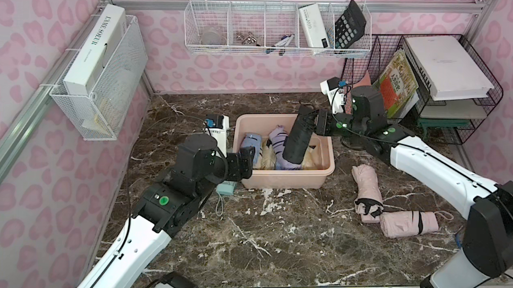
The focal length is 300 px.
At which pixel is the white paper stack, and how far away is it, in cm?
(447, 70), 95.3 cm
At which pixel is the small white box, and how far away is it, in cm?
(313, 25), 93.1 cm
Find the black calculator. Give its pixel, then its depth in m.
(347, 28), 0.939 m
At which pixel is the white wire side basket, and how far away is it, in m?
(97, 98), 0.709 m
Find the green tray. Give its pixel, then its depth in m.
(433, 114), 0.941 m
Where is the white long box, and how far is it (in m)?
(88, 65), 0.687 m
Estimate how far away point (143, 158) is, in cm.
104.1
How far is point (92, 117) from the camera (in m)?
0.754
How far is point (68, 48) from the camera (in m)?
0.793
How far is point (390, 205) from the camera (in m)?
0.921
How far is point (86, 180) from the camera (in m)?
0.887
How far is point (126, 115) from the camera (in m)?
0.862
